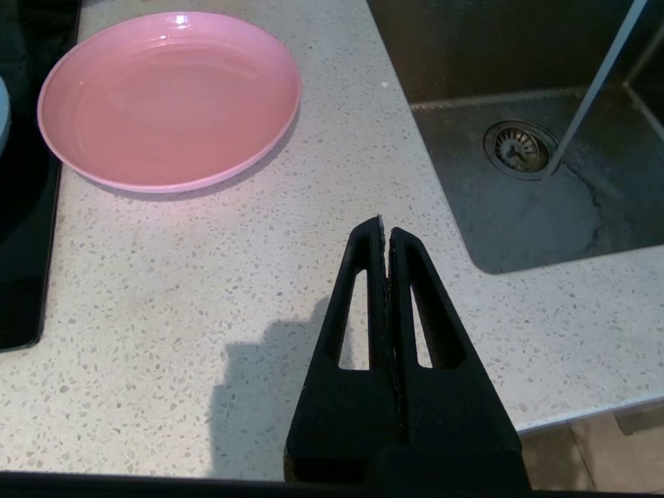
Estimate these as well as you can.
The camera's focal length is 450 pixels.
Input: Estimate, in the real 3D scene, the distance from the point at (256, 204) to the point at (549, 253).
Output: 16.5 in
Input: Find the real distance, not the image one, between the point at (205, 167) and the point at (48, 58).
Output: 7.3 in
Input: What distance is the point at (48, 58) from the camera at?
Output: 14.8 in
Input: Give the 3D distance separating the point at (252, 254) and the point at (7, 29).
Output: 12.3 in
